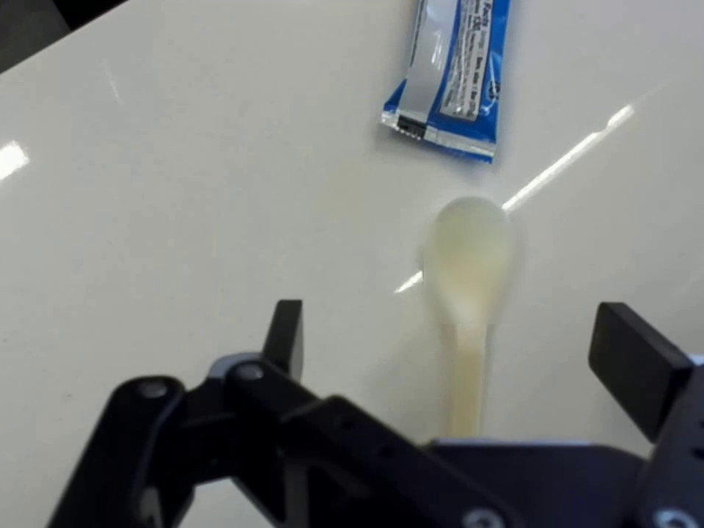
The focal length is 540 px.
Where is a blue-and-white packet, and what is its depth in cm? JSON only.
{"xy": [457, 81], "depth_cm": 22.5}
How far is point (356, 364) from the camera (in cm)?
21.6
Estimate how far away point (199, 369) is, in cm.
20.7
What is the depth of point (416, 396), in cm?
21.8
